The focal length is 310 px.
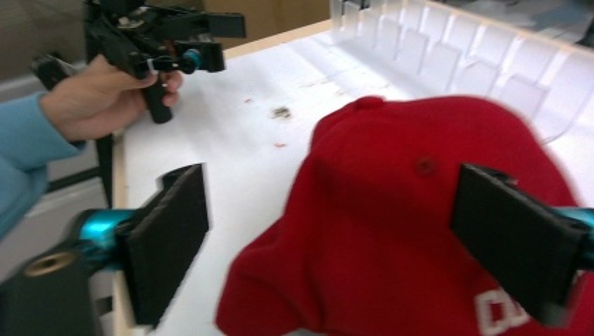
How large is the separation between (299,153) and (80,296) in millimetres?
244

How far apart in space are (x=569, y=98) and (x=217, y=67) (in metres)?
0.294

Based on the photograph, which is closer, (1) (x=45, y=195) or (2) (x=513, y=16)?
(1) (x=45, y=195)

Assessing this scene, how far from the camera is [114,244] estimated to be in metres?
0.065

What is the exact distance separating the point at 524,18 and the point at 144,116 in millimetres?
2508

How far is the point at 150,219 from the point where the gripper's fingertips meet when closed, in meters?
0.061

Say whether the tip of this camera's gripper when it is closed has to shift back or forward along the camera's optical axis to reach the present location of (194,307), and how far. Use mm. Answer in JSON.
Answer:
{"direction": "forward", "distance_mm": 83}

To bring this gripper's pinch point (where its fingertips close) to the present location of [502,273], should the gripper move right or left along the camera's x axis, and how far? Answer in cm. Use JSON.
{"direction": "right", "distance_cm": 4.2}

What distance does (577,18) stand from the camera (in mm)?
1892

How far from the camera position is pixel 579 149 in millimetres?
251

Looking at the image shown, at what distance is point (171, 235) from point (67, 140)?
1.061 ft

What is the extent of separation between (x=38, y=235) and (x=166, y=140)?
1.248 metres

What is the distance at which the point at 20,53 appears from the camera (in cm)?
263.3

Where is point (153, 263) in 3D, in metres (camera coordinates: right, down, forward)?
(-0.032, 0.022, 0.068)

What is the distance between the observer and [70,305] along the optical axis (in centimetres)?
4.8

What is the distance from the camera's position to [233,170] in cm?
28.3

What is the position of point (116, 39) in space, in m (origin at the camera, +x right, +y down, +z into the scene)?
(-0.153, -0.108, 0.256)

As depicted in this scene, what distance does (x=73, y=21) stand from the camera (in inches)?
104.08

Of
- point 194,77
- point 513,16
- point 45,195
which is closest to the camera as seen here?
point 194,77

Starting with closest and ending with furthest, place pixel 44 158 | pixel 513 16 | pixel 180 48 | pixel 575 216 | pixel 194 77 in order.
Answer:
1. pixel 575 216
2. pixel 180 48
3. pixel 44 158
4. pixel 194 77
5. pixel 513 16

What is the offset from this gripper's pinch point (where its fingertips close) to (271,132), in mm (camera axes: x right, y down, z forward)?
(-35, -43, 204)

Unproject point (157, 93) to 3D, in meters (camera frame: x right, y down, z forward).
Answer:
(-0.154, -0.082, 0.335)

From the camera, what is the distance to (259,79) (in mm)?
405

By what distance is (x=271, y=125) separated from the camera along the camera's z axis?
1.069ft

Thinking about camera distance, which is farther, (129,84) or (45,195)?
(45,195)

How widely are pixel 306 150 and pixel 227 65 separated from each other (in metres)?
0.234

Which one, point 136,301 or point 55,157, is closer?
point 136,301
